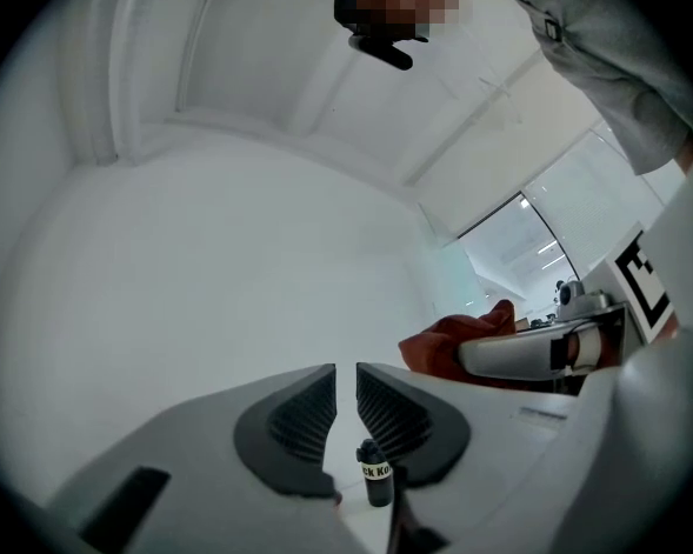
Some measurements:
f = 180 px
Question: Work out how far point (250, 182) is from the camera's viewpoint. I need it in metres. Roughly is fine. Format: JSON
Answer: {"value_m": 0.80}

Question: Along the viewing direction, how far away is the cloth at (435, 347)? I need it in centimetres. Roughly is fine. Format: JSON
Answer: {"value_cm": 12}

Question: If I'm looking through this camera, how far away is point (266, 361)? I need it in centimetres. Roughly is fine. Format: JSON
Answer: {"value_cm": 49}

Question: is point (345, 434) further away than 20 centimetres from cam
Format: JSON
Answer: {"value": true}

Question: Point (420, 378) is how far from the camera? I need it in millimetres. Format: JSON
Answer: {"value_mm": 79}

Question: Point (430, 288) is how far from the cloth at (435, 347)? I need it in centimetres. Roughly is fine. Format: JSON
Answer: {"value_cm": 113}

